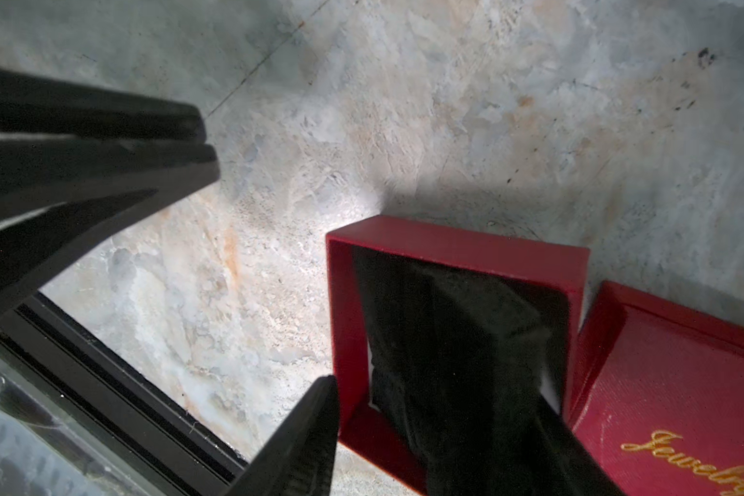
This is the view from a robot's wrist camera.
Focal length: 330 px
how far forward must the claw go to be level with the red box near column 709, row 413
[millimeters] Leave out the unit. 6
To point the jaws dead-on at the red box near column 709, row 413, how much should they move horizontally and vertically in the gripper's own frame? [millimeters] right by 97; down by 16
